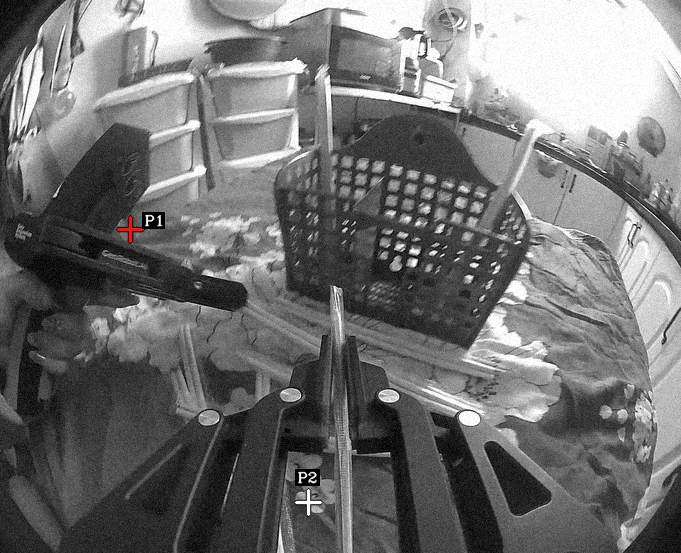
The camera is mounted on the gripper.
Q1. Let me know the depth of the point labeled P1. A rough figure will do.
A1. 646 mm

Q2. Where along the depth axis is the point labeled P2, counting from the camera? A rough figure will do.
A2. 108 mm

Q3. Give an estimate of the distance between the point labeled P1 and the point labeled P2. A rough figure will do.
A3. 904 mm

